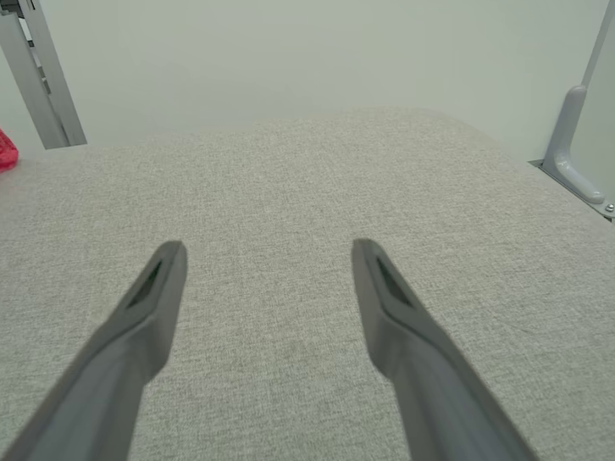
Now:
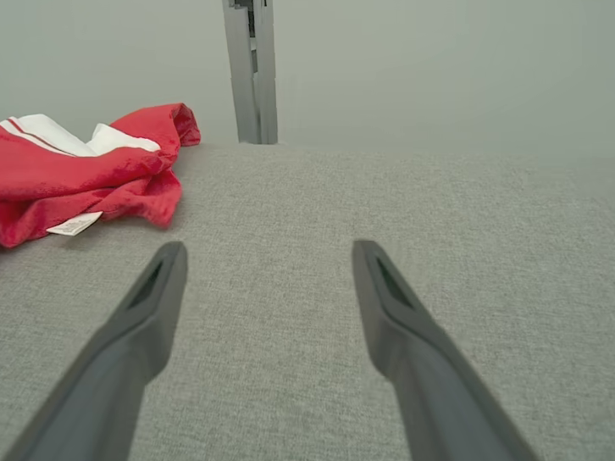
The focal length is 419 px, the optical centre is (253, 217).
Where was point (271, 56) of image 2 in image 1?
[56, 64]
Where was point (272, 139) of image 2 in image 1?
[80, 141]
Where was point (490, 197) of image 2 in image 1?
[241, 163]
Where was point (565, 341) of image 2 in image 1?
[279, 273]
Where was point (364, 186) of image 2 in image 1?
[132, 177]
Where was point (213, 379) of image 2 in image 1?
out of view
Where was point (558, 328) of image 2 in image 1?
[275, 263]
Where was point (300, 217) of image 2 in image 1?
[63, 220]
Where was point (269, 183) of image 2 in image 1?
[38, 193]
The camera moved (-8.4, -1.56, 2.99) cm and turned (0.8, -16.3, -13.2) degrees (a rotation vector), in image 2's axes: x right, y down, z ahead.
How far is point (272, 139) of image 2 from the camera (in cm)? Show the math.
Match in image 1: (80, 141)
Lens distortion: small
Without the rotation = (80, 141) rotated by (-0.8, 16.3, 13.2) degrees = (227, 130)
Parallax in x = 227 - 272 = -45 px
Pixels from centre = 227 - 253 = -26 px
Depth = (focal length * move right - pixels from centre * move ahead) / parallax = (419 * (-8.4) - (-26) * 2.99) / (-45) = (-3519.6 - (-77.74)) / (-45) = -3441.86 / (-45) = 76.5 cm
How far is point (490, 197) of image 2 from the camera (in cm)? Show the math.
Match in image 1: (241, 163)
Lens distortion: small
Without the rotation = (241, 163) rotated by (-0.8, 16.3, 13.2) degrees = (374, 180)
Parallax in x = 374 - 490 = -116 px
Pixels from centre = 374 - 253 = 121 px
Depth = (focal length * move right - pixels from centre * move ahead) / parallax = (419 * (-8.4) - 121 * 2.99) / (-116) = (-3519.6 - 361.79) / (-116) = -3881.39 / (-116) = 33.5 cm
